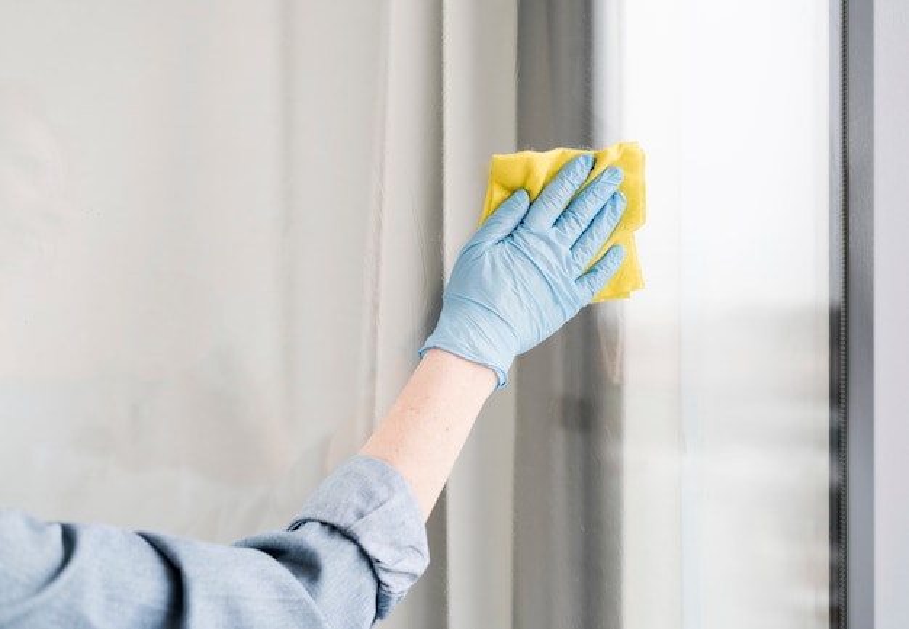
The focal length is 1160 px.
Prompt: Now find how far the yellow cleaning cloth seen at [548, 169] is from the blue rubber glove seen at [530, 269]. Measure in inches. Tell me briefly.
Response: About 3.5 inches apart.

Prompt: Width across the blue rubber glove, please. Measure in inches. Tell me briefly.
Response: Just about 4.1 inches.

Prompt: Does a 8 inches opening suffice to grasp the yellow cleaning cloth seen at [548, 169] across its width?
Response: Yep

